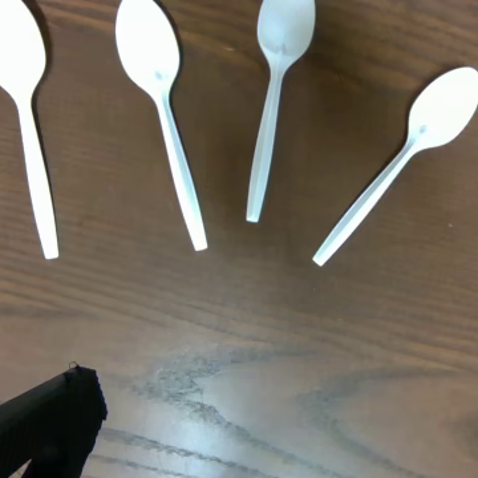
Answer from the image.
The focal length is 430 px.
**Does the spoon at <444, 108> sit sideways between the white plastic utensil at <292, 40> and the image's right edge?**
yes

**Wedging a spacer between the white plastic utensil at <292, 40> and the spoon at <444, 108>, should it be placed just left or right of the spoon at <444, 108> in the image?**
left

